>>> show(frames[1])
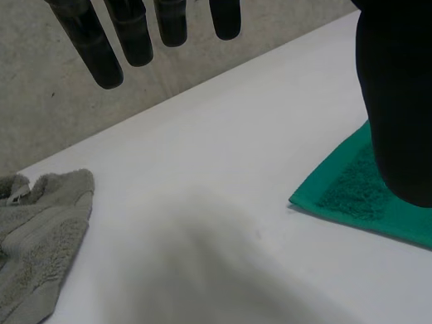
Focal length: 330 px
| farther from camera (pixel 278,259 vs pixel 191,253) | Pixel 191,253 |
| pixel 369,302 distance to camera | 16.0 cm |
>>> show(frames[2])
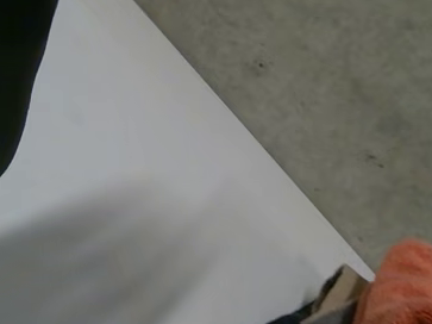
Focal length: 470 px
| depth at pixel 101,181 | 33.7 cm |
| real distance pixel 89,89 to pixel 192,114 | 16.4 cm |
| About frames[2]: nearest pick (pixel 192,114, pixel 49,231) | Pixel 49,231 |
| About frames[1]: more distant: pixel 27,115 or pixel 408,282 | Pixel 27,115 |
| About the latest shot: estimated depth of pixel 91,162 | 34.3 cm |
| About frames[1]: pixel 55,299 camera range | 23.5 cm |
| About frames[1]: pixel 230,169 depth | 32.3 cm |
